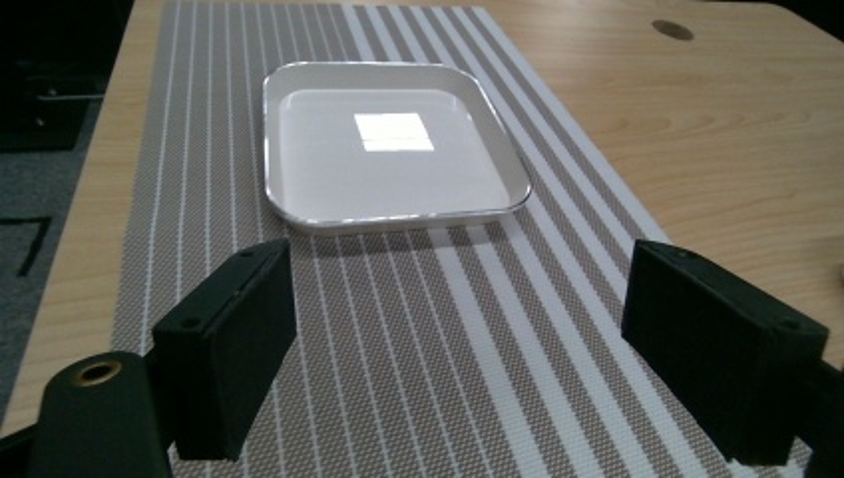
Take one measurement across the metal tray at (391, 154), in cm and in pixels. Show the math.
Actual span ~ 15.9 cm
Opposite edges: (265, 148), (516, 148)
Span in pixels = 516 - 265 = 251 px
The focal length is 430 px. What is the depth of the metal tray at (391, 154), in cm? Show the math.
Depth = focal length * actual span / span in pixels = 430 * 15.9 / 251 = 27.2 cm
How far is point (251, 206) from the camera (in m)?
0.24
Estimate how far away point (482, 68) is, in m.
0.37
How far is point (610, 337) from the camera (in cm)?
21.6
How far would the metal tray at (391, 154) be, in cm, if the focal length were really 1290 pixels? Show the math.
Depth = focal length * actual span / span in pixels = 1290 * 15.9 / 251 = 81.7 cm
